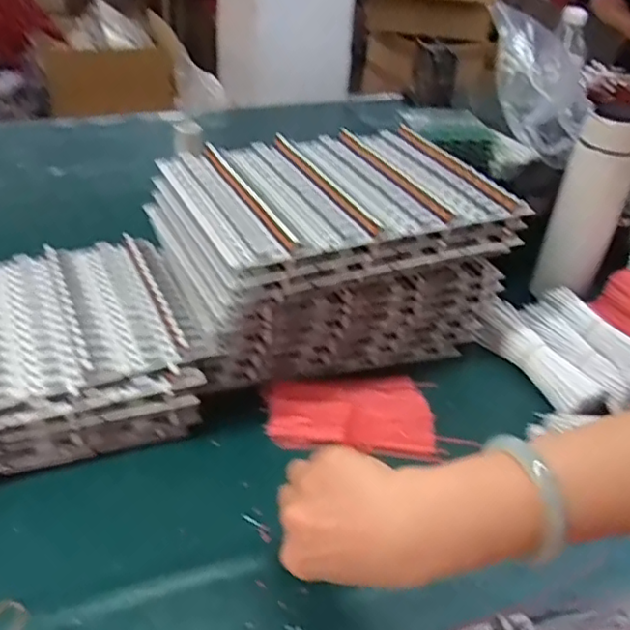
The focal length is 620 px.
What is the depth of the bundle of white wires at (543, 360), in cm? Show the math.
Endpoints: (490, 306), (595, 398)
Physical span ≈ 13.9 cm
Apparent span = sqrt((595 - 490)^2 + (398 - 306)^2) = 140 px
Distance from the camera = focal length * physical span / apparent span = 620 * 13.9 / 140 = 61.6 cm
